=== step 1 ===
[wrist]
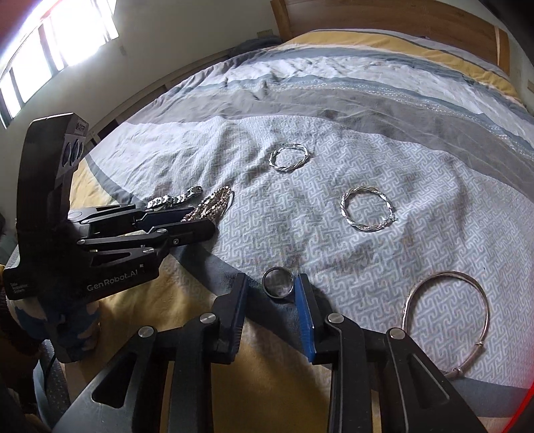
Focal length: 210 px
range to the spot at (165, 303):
12.6cm
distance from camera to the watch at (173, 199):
19.6cm
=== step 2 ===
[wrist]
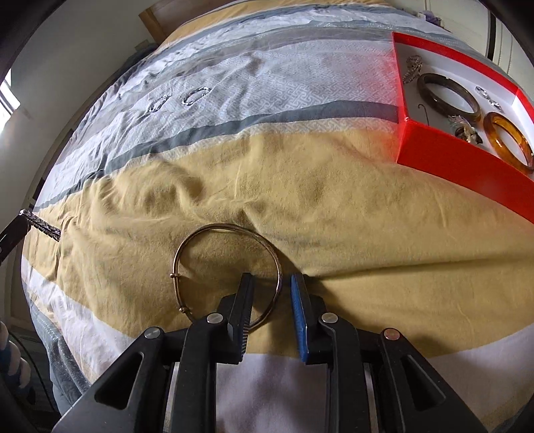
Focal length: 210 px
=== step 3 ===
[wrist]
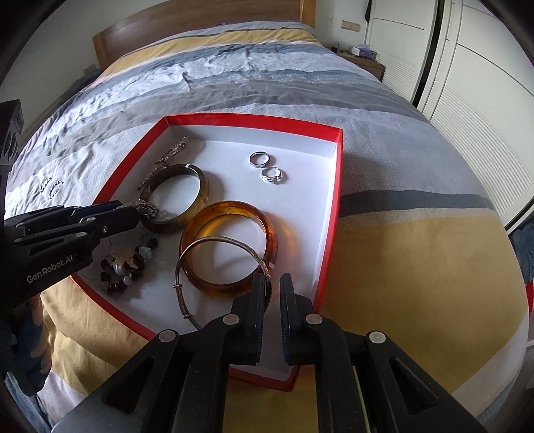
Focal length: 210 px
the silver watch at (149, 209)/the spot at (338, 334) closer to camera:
the spot at (338, 334)
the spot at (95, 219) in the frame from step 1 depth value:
12.3cm
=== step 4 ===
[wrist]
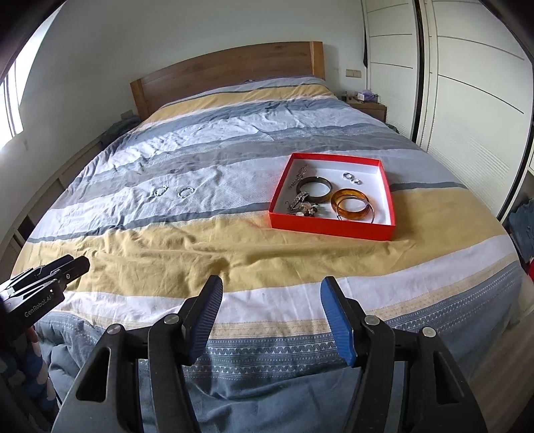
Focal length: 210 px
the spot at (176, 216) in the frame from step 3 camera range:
16.9cm
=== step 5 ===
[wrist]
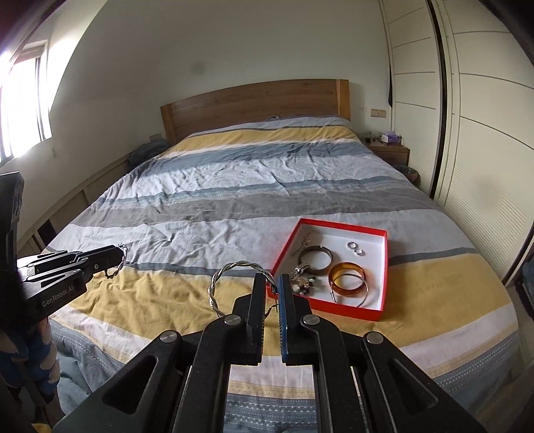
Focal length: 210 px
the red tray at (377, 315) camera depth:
27.4cm
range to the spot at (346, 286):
35.6cm
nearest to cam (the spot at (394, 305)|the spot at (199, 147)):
the spot at (394, 305)
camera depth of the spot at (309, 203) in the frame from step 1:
15.0cm
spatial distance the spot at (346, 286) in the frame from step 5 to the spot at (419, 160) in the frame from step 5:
162.5cm
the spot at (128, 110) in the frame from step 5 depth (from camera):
160.5cm
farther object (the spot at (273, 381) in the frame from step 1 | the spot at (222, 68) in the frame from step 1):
the spot at (222, 68) in the frame from step 1
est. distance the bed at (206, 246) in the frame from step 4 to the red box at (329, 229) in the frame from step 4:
20.1cm
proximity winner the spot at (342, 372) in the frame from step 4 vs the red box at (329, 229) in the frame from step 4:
the spot at (342, 372) in the frame from step 4
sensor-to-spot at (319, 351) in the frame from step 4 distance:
19.1cm
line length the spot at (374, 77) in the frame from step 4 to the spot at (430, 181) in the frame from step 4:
182.7cm
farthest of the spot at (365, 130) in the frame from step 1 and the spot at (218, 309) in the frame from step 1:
the spot at (365, 130) in the frame from step 1
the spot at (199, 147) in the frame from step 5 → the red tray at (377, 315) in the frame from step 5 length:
158.4cm
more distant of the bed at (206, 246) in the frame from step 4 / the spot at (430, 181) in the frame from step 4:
the spot at (430, 181) in the frame from step 4
